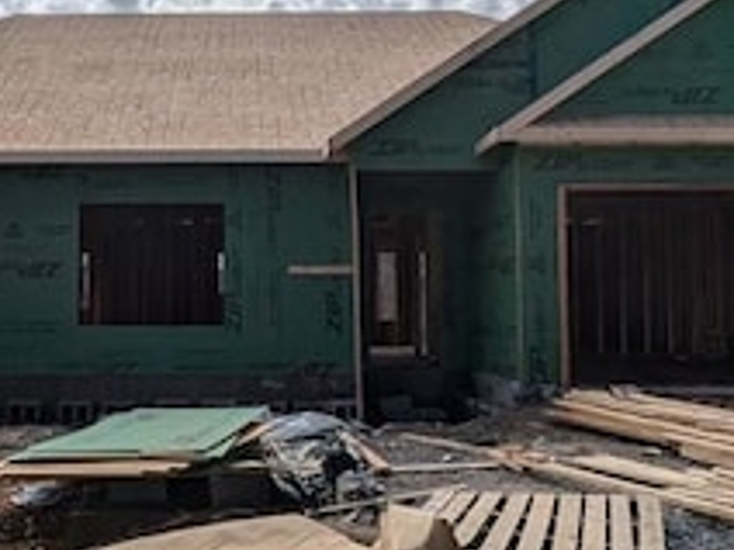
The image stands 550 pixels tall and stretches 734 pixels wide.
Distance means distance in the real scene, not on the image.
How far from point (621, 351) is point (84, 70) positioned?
952 cm

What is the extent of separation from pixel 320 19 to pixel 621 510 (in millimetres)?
11987

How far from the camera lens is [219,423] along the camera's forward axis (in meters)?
7.04

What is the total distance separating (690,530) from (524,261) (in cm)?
479

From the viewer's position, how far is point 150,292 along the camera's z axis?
15500 mm

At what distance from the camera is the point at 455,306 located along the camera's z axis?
12.2 meters

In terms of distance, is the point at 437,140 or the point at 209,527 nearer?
the point at 209,527

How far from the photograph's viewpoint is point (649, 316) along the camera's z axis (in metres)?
16.3

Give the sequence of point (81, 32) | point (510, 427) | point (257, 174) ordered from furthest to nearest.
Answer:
point (81, 32)
point (257, 174)
point (510, 427)

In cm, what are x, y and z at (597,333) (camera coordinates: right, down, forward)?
(368, 96, 1666)

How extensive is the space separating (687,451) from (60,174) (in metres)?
7.11

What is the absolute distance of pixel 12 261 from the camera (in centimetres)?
1058

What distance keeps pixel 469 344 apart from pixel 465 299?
564mm

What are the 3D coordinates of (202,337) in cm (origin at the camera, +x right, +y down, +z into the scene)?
(-194, 72, 1093)

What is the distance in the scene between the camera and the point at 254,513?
596 cm

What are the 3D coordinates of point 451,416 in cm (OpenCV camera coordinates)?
(95, 170, 1186)

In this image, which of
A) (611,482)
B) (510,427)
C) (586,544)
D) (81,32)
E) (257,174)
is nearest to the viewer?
(586,544)

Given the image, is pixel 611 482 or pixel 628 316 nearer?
pixel 611 482

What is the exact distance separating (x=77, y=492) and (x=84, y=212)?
19.1 feet

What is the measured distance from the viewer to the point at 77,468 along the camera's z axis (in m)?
5.73

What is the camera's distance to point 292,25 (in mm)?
15707

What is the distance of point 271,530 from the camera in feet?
16.8

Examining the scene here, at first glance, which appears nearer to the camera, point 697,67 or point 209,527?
point 209,527
